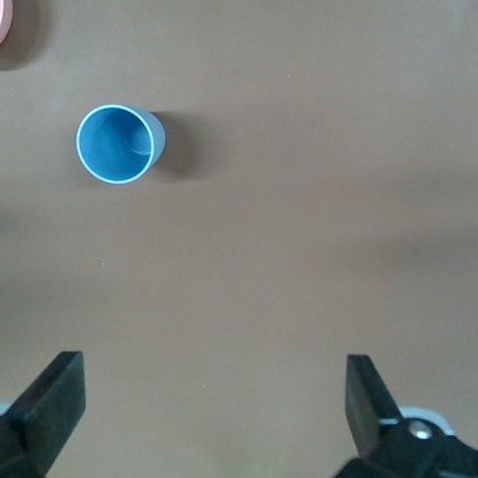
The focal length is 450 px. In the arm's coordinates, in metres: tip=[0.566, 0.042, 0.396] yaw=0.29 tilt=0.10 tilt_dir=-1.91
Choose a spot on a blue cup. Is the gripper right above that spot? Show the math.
Blue cup: at (121, 140)
Spot straight below the gripper: (255, 187)
Offset right in the picture ≈ -0.160 m
Offset up in the picture ≈ 0.060 m
Picture right, in the arm's axes = (cos(yaw), sin(yaw)) = (cos(0.29), sin(0.29)) = (0.958, 0.286)
Picture up, in the arm's axes = (-sin(yaw), cos(yaw)) = (-0.286, 0.958)
Move = offset right × picture right + offset up × picture up = -0.160 × (0.958, 0.286) + 0.060 × (-0.286, 0.958) = (-0.170, 0.012) m
New position = tip + move = (0.566, 0.042) + (-0.170, 0.012) = (0.396, 0.054) m
Distance to move = √((-0.170)² + 0.012²) = 0.170 m
Lined up (within 0.02 m)? 0.170 ≥ 0.02, so no
